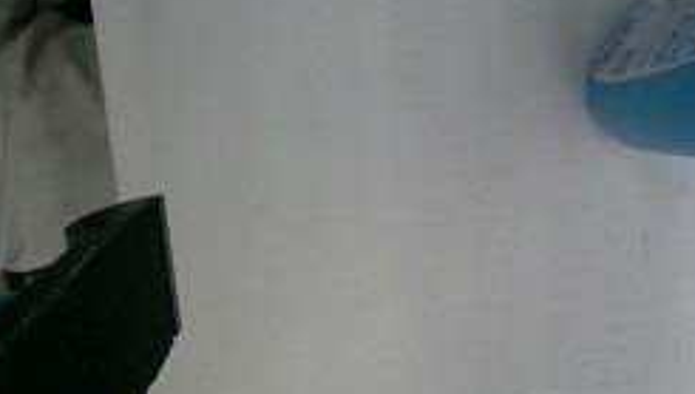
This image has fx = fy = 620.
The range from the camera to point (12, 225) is 15.9in.
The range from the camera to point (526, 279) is 11.0in.
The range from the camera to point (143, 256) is 3.6in.
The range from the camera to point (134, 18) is 10.9in.
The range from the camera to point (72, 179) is 15.9in.
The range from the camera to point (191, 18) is 10.8in.
